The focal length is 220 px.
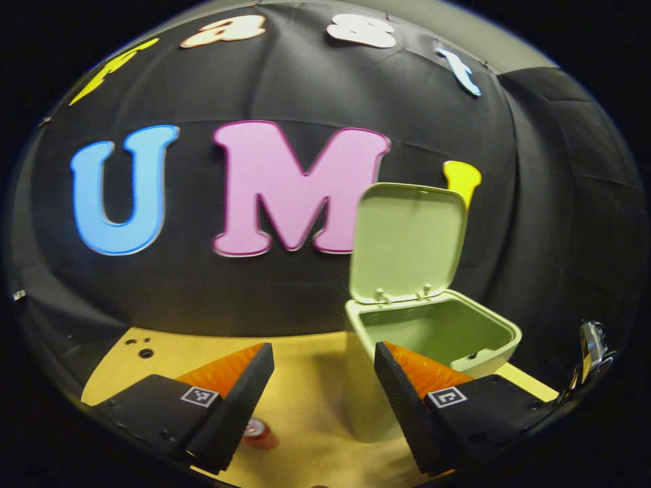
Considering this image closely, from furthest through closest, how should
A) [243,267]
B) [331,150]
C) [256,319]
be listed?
[256,319] → [243,267] → [331,150]

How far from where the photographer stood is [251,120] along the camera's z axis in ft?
1.148

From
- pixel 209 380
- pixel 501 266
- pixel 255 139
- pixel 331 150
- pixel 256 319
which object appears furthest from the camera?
pixel 501 266

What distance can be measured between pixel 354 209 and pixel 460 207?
220 millimetres

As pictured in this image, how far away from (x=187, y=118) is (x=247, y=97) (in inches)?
5.27

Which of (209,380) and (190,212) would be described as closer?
(209,380)

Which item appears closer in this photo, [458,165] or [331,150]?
[331,150]

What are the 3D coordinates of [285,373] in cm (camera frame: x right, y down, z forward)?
(-9.8, 36.1, 43.9)

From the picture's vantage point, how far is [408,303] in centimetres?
32.8

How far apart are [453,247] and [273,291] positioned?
0.395 meters

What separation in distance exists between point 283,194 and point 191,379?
1.270ft

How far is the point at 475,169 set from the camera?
47.5 cm

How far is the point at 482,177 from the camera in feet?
1.602

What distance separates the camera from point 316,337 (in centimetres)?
60.9

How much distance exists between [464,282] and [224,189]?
2.412 ft

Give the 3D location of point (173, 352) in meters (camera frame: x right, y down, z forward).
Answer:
(-0.437, 0.351, 0.441)

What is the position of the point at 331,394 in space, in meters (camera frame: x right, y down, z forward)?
(0.017, 0.383, 0.378)

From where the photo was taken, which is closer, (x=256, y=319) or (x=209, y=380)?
(x=209, y=380)

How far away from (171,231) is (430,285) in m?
0.521

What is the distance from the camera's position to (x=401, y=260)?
0.313m

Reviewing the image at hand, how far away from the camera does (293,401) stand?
34.7 cm

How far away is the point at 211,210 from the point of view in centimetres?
39.0

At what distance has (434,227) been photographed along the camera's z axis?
30.1cm
